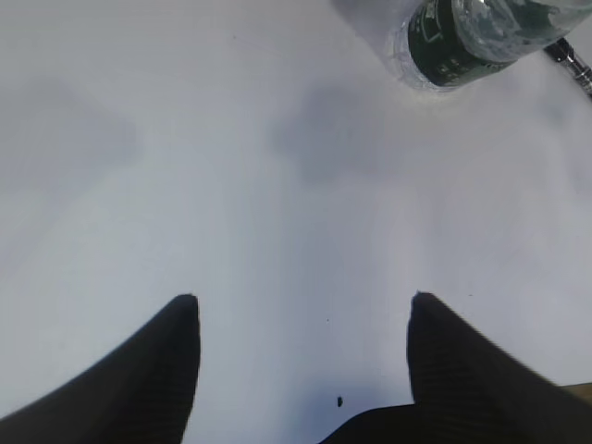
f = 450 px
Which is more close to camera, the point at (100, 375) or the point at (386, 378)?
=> It looks like the point at (100, 375) is nearer.
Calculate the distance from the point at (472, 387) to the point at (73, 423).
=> Roughly 2.6 in in a straight line.
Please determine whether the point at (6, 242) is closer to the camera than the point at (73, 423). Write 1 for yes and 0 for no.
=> 0
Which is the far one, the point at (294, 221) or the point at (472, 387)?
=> That's the point at (294, 221).
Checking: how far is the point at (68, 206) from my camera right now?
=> It's 10.5 in away.
